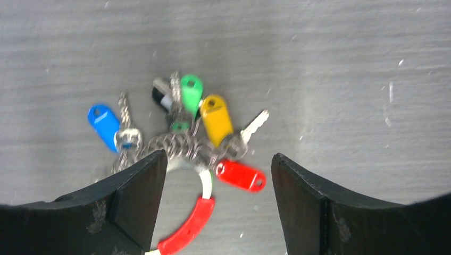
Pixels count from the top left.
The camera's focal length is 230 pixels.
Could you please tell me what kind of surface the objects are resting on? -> A grey, speckled flat surface
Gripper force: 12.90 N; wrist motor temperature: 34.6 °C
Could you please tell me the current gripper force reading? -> The gripper force reading is 12.90 N.
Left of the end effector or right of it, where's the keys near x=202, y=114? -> Left.
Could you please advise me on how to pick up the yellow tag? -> Grip its sides gently and lift slowly.
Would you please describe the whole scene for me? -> A bunch of metal keys with colourful tags lies on a grey, speckled surface, together with a curved red-and-white object. The tags include blue, green, yellow and red ones. Two dark gripper fingers reach in from the bottom of the view.
